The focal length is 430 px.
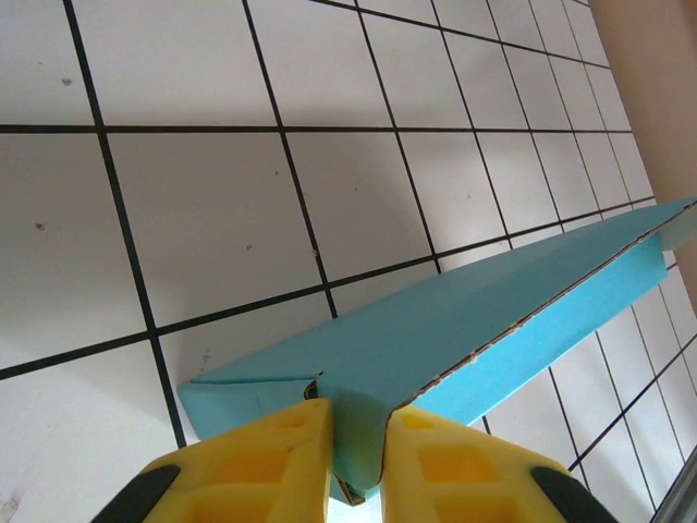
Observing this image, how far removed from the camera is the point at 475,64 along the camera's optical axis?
412 mm

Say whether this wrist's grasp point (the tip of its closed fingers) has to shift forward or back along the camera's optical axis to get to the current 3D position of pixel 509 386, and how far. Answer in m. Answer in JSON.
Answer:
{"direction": "forward", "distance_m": 0.031}

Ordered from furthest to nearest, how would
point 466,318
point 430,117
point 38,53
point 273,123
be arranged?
point 430,117 → point 273,123 → point 38,53 → point 466,318

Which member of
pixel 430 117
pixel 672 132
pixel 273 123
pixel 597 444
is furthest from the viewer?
pixel 672 132

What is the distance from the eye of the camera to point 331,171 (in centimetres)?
28.0

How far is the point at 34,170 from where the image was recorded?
0.184 meters

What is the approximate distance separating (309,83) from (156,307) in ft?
0.579

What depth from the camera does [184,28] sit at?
24.1 cm

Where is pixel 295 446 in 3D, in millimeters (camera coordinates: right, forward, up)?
(-8, 70, -30)

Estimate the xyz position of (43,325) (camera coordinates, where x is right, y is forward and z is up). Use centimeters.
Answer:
(-12.4, 17.4, -2.5)

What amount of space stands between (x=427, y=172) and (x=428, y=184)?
0.011m

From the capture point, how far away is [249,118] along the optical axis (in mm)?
253

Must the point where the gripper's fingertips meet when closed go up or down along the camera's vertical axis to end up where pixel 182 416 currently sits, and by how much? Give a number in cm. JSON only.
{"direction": "down", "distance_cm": 3.6}

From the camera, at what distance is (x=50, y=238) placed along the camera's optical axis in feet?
0.598

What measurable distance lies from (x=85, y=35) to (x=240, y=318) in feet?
0.521

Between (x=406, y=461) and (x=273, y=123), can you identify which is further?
(x=273, y=123)

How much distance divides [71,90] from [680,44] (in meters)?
0.754

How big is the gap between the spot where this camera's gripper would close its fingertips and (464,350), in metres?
0.031

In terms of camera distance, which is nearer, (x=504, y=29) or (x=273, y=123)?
(x=273, y=123)

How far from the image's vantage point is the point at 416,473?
0.203 feet

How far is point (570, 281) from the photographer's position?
0.424ft

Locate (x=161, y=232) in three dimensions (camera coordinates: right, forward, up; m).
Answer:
(-0.090, 0.209, 0.015)

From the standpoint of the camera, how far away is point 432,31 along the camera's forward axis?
0.383 m

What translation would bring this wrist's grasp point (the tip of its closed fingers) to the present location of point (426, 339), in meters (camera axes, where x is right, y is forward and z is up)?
(0.020, 0.020, 0.014)

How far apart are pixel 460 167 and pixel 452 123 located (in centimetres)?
4.0

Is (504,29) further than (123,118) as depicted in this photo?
Yes

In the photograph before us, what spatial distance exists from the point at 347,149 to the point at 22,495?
24.3 cm
